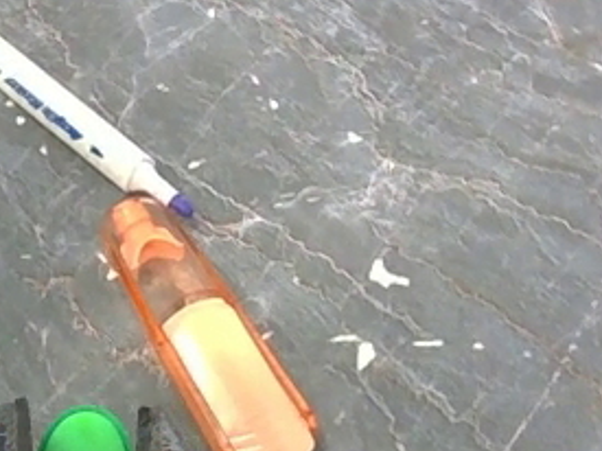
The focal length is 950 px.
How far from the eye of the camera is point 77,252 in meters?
0.249

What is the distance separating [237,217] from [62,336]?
0.189ft

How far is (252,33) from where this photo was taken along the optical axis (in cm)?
29.1

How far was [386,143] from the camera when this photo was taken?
27.7 cm

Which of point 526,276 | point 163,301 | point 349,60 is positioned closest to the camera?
point 163,301

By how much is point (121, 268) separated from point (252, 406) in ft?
0.173

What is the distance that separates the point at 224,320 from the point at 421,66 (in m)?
0.104

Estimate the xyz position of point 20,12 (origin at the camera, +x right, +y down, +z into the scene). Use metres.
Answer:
(-0.086, -0.066, 0.286)

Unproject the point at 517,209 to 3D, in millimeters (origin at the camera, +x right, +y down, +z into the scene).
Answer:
(56, -4, 272)

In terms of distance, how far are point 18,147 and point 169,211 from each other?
0.166 ft

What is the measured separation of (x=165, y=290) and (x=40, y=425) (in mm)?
47

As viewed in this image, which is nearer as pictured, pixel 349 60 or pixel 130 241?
pixel 130 241

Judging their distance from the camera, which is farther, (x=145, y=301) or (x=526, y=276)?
(x=526, y=276)

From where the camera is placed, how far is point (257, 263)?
25.4 centimetres

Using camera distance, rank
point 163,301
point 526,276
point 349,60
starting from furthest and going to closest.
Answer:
point 349,60, point 526,276, point 163,301

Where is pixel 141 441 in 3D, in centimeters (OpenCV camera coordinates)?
(-2.2, 2.9, 12.5)

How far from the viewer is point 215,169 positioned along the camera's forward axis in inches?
10.51

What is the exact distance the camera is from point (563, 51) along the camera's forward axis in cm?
29.9

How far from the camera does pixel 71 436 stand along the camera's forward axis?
0.142 meters

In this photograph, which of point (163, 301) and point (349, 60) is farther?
point (349, 60)

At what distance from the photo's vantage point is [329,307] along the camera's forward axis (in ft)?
0.823

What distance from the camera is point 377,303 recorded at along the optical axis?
0.253m

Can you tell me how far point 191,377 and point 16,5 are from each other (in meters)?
0.135
